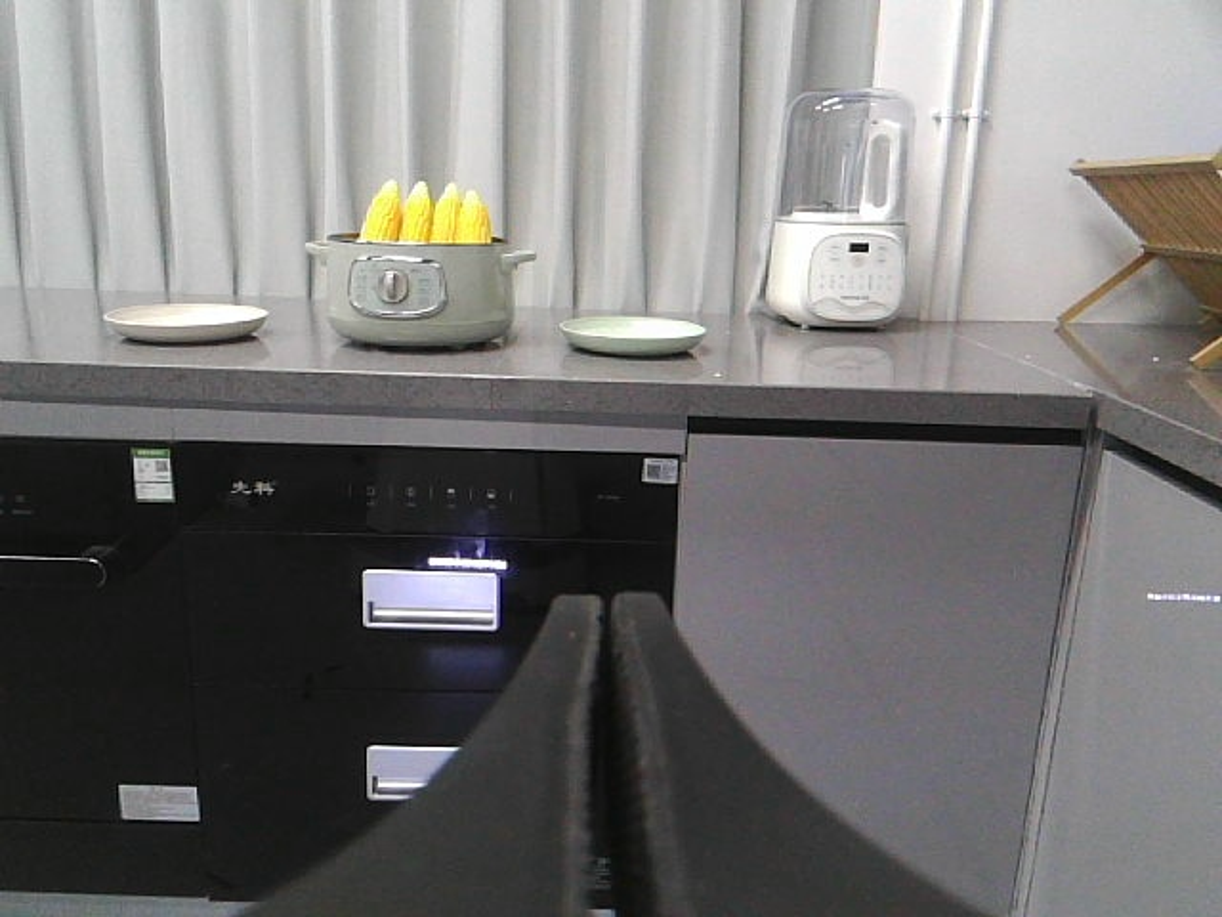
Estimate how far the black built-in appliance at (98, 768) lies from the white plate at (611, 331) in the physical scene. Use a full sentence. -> The Euclidean distance from the white plate at (611, 331) to the black built-in appliance at (98, 768) measures 87.5 cm.
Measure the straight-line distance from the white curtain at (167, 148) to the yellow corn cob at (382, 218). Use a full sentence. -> A straight line from the white curtain at (167, 148) to the yellow corn cob at (382, 218) would be 59.2 cm long.
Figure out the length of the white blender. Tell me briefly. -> The length of the white blender is about 35.9 cm.
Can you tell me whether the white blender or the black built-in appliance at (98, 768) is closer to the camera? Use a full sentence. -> Measured from the camera, the closer of the white blender and the black built-in appliance at (98, 768) is the black built-in appliance.
